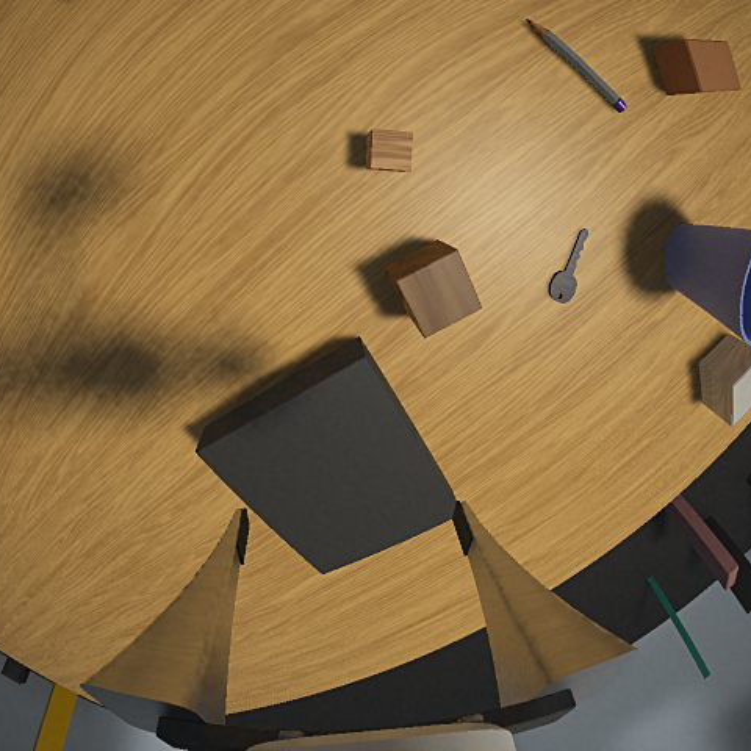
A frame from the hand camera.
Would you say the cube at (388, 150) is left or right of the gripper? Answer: Right, judging by the image.
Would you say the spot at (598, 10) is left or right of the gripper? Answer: Right, judging by the image.
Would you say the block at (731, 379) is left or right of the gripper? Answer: Right, judging by the image.
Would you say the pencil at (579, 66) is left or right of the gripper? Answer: Right, judging by the image.
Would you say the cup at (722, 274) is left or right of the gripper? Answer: Right, judging by the image.
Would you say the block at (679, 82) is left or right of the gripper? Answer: Right, judging by the image.
